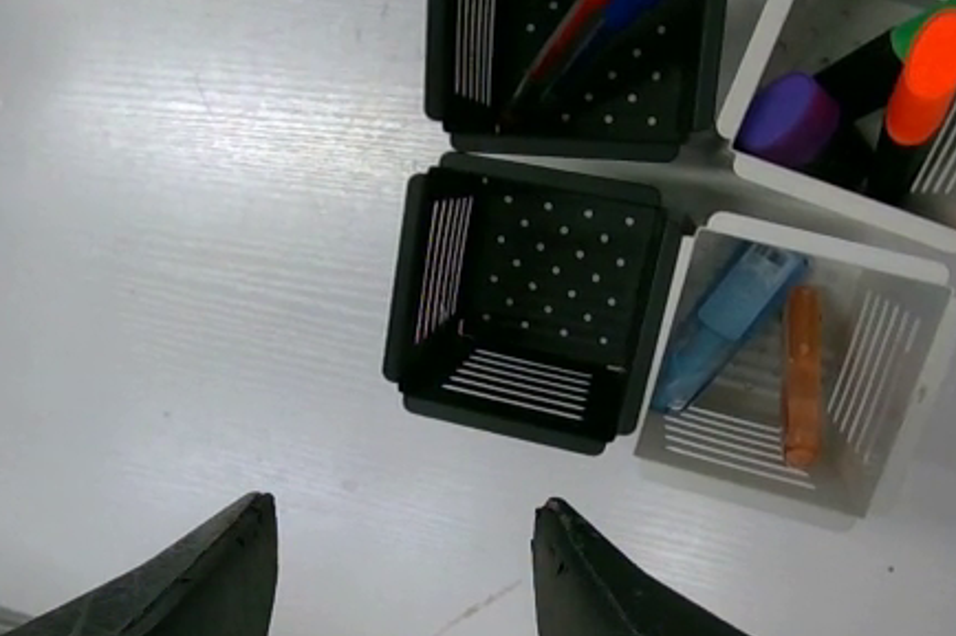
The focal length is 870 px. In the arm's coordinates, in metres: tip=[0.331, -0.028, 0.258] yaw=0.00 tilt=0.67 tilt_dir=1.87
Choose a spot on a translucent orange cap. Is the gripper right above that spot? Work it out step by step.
Translucent orange cap: pixel (941, 51)
Where the gripper would land: (549, 320)
Offset right in the image ≈ 0.114 m
Offset up in the image ≈ 0.092 m
Image right, in the arm's axes = (cos(yaw), sin(yaw)) = (cos(0.00), sin(0.00)) = (1.000, 0.000)
Image up, in the arm's axes = (-sin(yaw), cos(yaw)) = (0.000, 1.000)
Move = offset right × image right + offset up × image up = 0.114 × (1.000, 0.000) + 0.092 × (0.000, 1.000) = (0.114, 0.092) m
New position = tip + move = (0.331, -0.028) + (0.114, 0.092) = (0.445, 0.064) m
Distance to move = √(0.114² + 0.092²) = 0.146 m
Lined up (within 0.02 m)? 0.146 ≥ 0.02, so no
